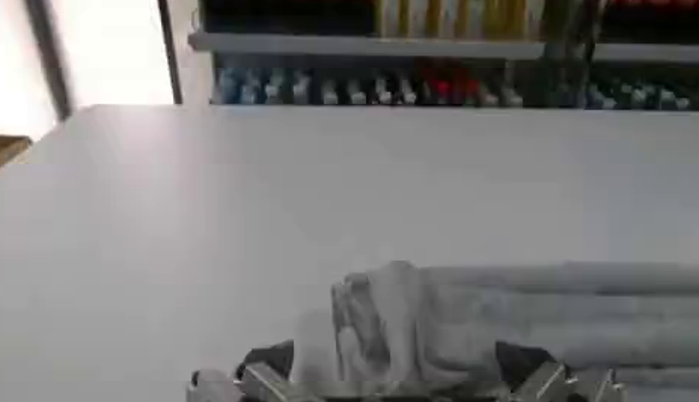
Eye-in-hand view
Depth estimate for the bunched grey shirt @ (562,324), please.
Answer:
~24.1 cm
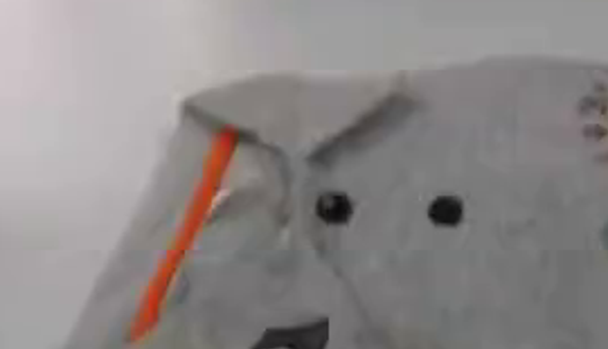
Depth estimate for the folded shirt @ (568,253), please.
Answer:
~25.5 cm
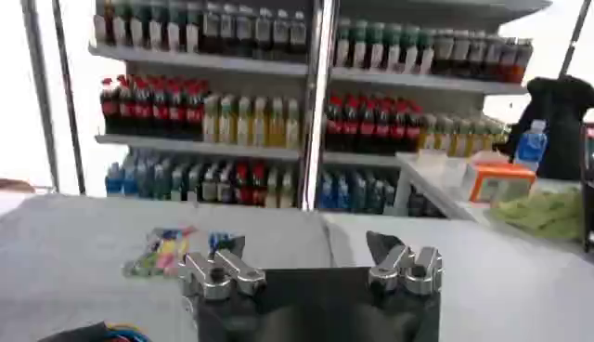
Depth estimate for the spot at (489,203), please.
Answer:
~79.0 cm
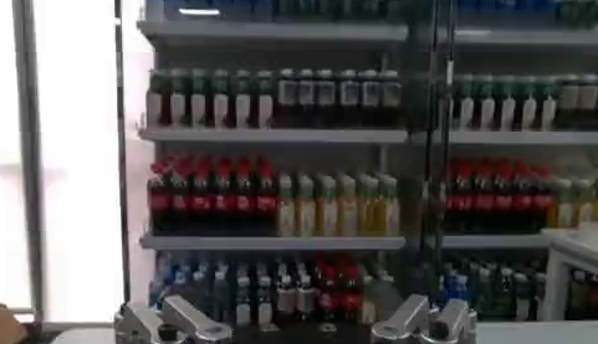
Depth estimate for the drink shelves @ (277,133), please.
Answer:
~134.2 cm
